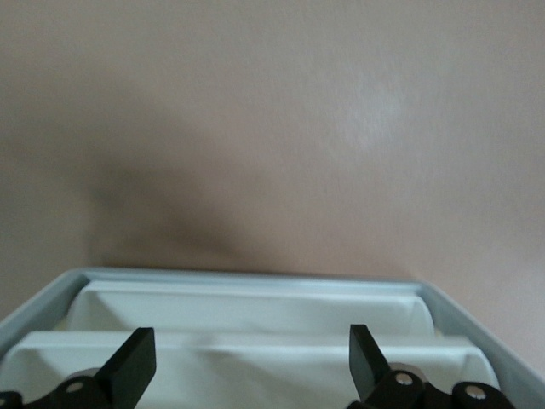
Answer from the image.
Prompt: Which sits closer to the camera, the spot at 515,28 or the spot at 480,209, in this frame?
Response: The spot at 515,28

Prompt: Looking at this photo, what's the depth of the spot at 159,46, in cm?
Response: About 21.6 cm

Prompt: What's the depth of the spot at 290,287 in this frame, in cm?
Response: About 24.5 cm

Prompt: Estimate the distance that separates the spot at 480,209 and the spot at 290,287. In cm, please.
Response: About 16.2 cm

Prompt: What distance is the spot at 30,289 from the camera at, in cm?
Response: About 25.8 cm

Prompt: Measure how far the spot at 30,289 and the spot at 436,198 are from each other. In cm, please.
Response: About 32.6 cm

